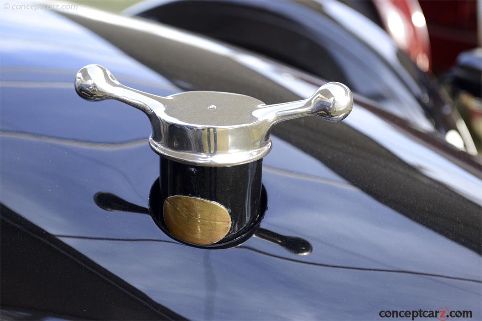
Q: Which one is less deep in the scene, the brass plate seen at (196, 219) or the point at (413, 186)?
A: Pretty sure it's the brass plate seen at (196, 219).
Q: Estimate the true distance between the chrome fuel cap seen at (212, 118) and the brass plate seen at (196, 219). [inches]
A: 2.4 in or so.
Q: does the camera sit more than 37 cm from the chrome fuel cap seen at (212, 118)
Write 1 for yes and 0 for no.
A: 1
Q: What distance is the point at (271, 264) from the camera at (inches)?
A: That's 20.2 in.
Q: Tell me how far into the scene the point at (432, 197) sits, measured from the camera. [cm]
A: Roughly 59.9 cm from the viewpoint.
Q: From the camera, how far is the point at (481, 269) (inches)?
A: It's 21.5 in away.
